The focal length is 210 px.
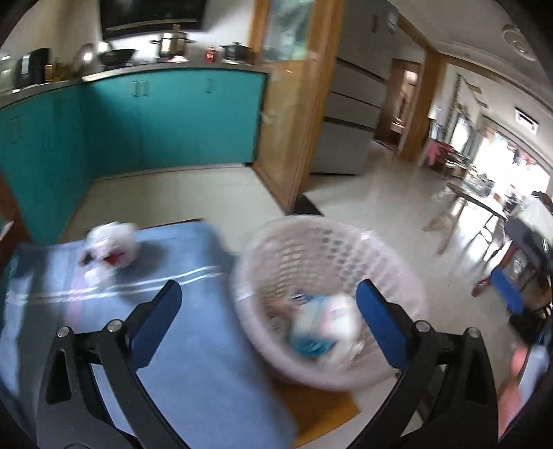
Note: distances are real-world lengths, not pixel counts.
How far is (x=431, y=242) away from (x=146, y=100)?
7.191ft

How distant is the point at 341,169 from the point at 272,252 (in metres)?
1.656

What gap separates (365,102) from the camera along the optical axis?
4.613 feet

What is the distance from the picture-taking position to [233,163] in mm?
1571

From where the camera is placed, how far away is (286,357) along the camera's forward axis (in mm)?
173

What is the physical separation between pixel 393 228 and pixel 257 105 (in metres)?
1.282

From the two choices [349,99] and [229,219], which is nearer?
[229,219]

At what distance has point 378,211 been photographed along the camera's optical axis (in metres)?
1.434

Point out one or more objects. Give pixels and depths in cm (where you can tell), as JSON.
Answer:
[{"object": "blue cloth", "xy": [194, 345], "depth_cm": 20.5}, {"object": "white lattice basket", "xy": [277, 256], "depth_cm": 35.6}, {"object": "wood-framed glass partition", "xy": [290, 104]}]

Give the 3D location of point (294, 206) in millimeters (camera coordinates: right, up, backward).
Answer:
(151, 98, -1226)

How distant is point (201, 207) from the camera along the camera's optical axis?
1.146 m

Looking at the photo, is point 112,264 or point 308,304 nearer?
point 112,264

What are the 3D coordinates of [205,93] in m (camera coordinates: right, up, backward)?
(-0.409, 0.846, -1.155)

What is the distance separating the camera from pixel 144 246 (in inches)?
11.85

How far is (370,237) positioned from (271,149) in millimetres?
1126

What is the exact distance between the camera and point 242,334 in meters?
0.233

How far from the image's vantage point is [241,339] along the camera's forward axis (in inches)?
8.88
